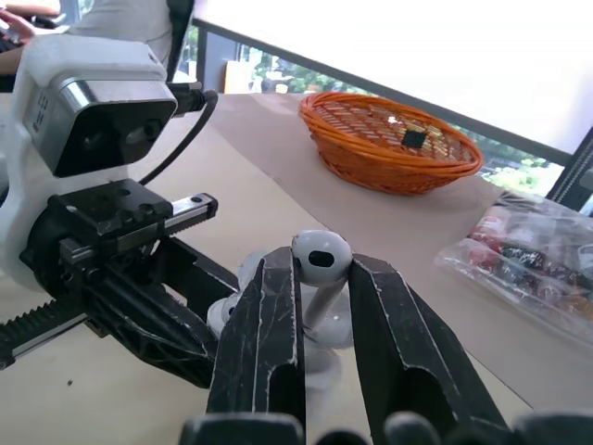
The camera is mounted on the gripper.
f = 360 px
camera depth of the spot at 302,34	1002 mm.
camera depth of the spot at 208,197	196 mm.
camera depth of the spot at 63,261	135 mm.
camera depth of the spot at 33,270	143 mm.
